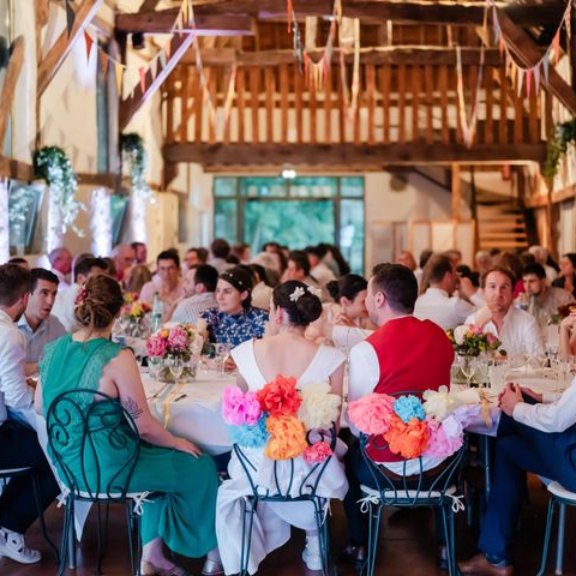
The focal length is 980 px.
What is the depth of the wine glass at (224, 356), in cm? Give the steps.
Opposite edges: (221, 342), (224, 373)
True span: about 15.7 cm
Span in pixels = sqrt((224 - 221)^2 + (373 - 342)^2) = 31 px
Depth = focal length * true span / span in pixels = 980 * 15.7 / 31 = 496.3 cm
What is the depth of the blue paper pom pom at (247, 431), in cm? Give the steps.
Opposite edges: (229, 432), (268, 432)
True span: about 14.7 cm
Span in pixels = 268 - 229 = 39 px
Depth = focal length * true span / span in pixels = 980 * 14.7 / 39 = 369.4 cm
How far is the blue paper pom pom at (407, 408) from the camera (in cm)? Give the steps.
Opposite edges: (393, 408), (424, 408)
True span: about 11.7 cm
Span in pixels = 424 - 393 = 31 px
Depth = focal length * true span / span in pixels = 980 * 11.7 / 31 = 369.9 cm
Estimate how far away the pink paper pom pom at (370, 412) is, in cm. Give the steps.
Opposite edges: (346, 412), (394, 412)
True span: about 17.9 cm
Span in pixels = 394 - 346 = 48 px
Depth = focal length * true span / span in pixels = 980 * 17.9 / 48 = 365.5 cm
